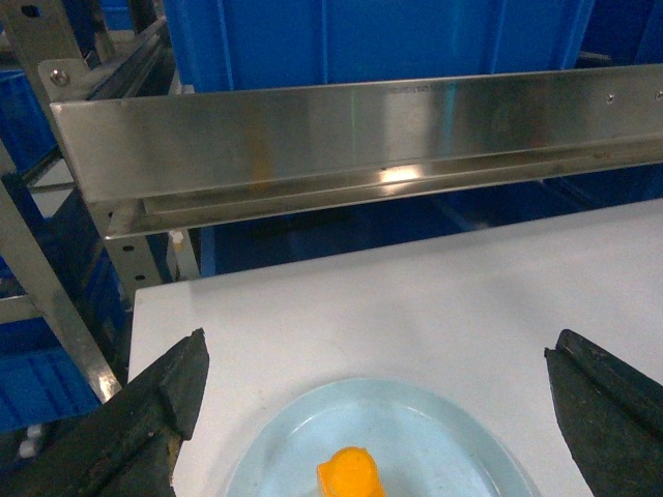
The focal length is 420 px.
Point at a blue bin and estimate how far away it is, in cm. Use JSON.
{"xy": [231, 44], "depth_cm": 27.8}
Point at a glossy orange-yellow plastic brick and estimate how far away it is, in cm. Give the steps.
Pixel: (348, 475)
Opposite edges: (318, 472), (377, 472)
Size in pixels = 377 − 318 = 59 px
Actual size ≈ 3.2 cm
Depth = focal length × actual size ÷ size in pixels = 420 × 3.2 ÷ 59 = 22.8 cm
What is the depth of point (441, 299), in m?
0.393
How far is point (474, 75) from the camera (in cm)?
32.9
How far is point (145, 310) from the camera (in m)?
0.372
